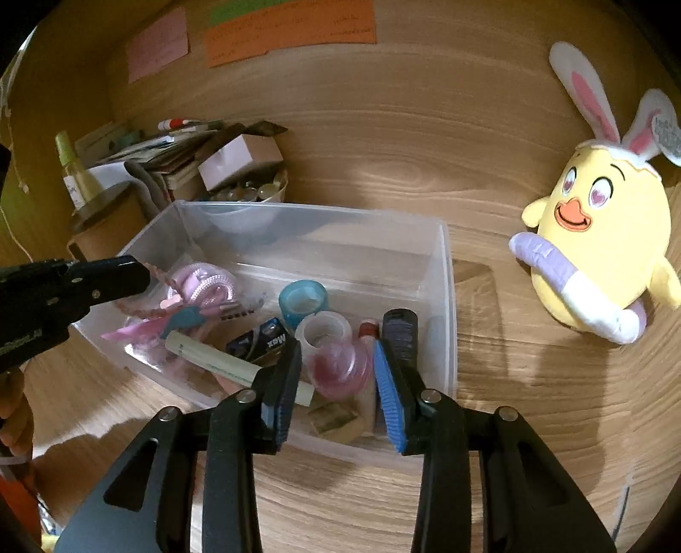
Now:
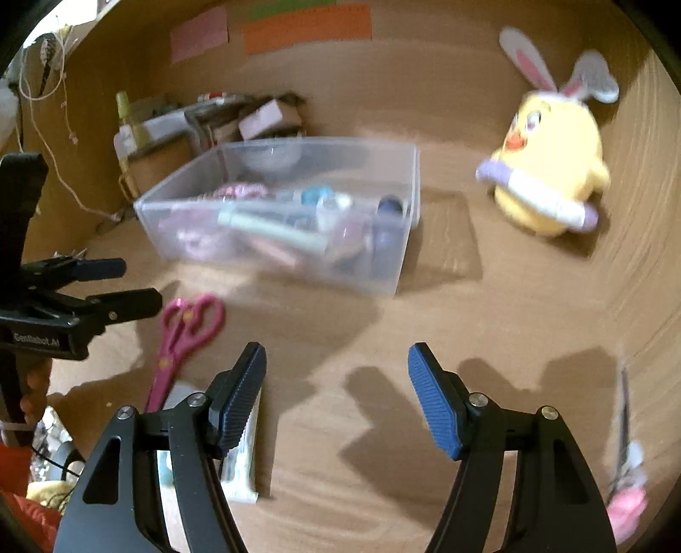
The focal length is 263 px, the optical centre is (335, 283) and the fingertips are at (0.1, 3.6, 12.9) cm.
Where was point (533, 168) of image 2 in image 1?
[590, 263]
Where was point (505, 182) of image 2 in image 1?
[556, 282]
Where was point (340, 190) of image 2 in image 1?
[333, 283]
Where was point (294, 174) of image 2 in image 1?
[274, 234]
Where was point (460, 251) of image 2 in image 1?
[487, 363]
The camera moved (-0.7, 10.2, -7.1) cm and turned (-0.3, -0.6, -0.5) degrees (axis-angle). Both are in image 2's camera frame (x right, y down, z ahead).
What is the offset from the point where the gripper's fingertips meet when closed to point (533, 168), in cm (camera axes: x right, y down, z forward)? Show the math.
In image 1: (590, 263)
Lens distortion: too large to triangulate
Estimated depth ~ 18.9 cm
Right of the camera ~ 19.8 cm
Down from the camera ~ -11.5 cm
Offset = (right, down, depth) - fingertips = (19.8, -11.5, 18.9) - (0.1, 3.6, 12.9) = (19.7, -15.1, 6.0) cm
If I closed now, would that point be between the fingertips? no
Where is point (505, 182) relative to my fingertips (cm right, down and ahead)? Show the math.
In image 1: (556, 282)
Lens distortion: too large to triangulate
Estimated depth ~ 20.9 cm
Right of the camera ~ 17.1 cm
Down from the camera ~ -10.1 cm
Offset = (right, down, depth) - fingertips = (17.1, -10.1, 20.9) - (0.1, 3.6, 12.9) = (17.0, -13.7, 8.0) cm
If I closed now, would that point be between the fingertips? no
